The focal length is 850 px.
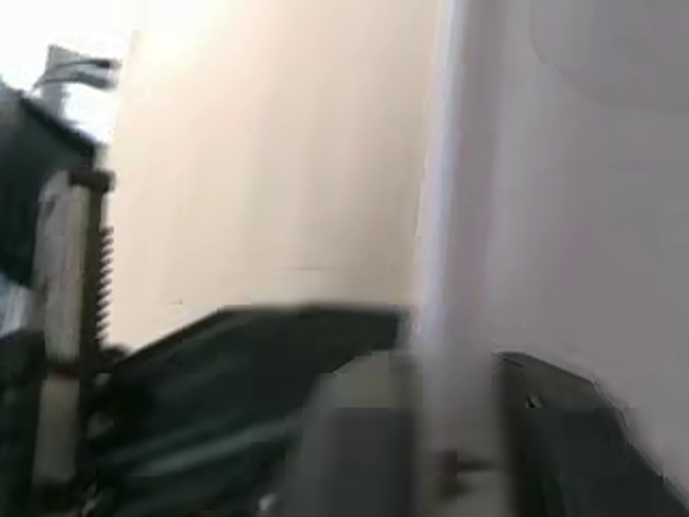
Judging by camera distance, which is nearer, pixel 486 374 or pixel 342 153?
pixel 486 374

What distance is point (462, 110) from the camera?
91mm

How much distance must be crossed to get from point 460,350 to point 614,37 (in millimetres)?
45

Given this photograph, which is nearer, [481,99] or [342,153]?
[481,99]

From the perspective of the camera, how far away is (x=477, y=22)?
0.093 metres

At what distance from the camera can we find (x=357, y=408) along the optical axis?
8.1 centimetres

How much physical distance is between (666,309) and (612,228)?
12mm

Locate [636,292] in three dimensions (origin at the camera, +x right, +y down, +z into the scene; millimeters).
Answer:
(36, 4, 103)

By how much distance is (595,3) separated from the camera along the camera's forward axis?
0.105 metres

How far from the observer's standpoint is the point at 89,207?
0.162 metres

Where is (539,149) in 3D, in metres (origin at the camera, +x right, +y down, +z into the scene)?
(0.024, -0.013, 0.103)

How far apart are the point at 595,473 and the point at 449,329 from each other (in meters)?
0.027

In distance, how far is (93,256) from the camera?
0.158 metres

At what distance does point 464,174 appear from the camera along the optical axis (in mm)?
92

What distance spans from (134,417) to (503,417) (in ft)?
0.272

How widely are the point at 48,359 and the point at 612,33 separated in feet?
0.339

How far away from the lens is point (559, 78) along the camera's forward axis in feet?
0.343

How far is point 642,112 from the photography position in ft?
0.343

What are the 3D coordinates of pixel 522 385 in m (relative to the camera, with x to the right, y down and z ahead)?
(0.017, 0.012, 0.081)
